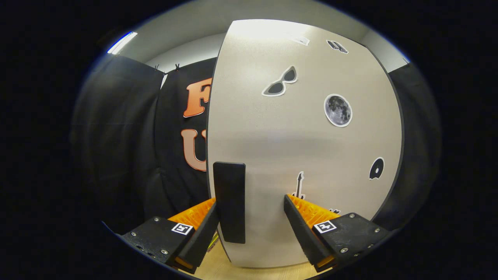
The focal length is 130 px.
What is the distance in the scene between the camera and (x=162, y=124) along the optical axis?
0.776 meters

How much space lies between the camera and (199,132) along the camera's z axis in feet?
2.339

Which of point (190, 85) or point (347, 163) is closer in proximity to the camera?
point (347, 163)

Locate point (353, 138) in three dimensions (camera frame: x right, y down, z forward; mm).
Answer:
(146, -11, 142)

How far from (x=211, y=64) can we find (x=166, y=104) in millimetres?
471

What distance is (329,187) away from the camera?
144 millimetres

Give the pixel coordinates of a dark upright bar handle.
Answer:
(230, 202)

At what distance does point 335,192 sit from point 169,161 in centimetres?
94.8

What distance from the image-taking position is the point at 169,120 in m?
0.763

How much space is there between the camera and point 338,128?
0.144 m

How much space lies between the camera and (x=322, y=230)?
58 millimetres

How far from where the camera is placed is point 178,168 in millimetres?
751

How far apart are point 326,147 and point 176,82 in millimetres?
1090

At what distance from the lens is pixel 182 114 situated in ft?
2.420

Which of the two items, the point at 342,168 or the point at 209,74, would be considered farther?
the point at 209,74

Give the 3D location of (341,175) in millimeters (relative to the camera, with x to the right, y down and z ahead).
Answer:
(124, 49, 143)

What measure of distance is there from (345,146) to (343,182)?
0.060m
